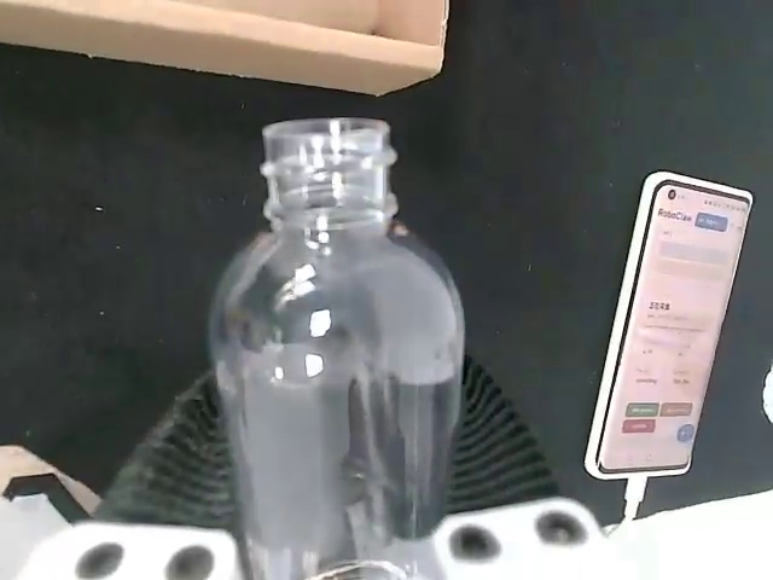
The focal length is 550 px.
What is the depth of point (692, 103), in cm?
26.8
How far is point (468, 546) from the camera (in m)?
0.08
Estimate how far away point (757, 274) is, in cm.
30.6
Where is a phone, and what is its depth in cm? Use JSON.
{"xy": [670, 328], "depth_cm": 28.8}
